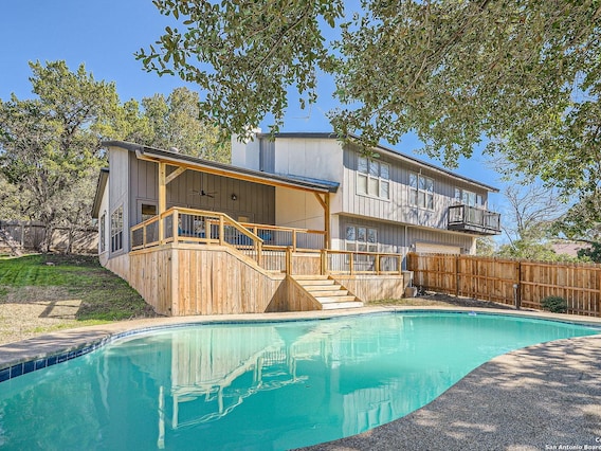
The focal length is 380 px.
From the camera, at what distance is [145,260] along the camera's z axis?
10926 mm

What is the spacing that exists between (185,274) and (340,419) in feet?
21.0

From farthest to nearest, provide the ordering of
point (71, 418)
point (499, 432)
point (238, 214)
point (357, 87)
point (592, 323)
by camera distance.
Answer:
point (238, 214), point (592, 323), point (357, 87), point (71, 418), point (499, 432)

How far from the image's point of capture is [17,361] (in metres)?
5.31

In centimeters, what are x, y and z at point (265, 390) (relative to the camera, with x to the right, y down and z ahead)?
(-46, 216, 499)

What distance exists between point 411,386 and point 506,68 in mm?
4501

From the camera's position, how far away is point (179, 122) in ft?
92.9

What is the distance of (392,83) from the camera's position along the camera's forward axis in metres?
4.62

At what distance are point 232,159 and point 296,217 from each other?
4831 millimetres

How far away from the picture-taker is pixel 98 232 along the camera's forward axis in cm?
2177

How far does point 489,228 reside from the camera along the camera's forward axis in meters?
20.8

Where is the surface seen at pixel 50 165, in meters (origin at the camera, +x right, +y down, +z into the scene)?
(-13.23, -3.16, 20.28)

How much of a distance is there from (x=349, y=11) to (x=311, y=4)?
9.14 feet

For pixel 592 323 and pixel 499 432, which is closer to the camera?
pixel 499 432

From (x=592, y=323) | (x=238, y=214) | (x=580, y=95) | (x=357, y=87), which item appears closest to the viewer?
(x=357, y=87)

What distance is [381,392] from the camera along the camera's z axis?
491cm

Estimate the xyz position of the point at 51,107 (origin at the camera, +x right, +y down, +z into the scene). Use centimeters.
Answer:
(-1375, -651, 2117)

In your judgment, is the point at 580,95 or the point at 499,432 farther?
the point at 580,95

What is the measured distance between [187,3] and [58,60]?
23291 mm

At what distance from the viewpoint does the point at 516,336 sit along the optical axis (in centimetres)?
894

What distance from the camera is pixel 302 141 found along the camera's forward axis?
16.2m

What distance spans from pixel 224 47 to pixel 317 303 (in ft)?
28.1

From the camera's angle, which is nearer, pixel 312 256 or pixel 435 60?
pixel 435 60
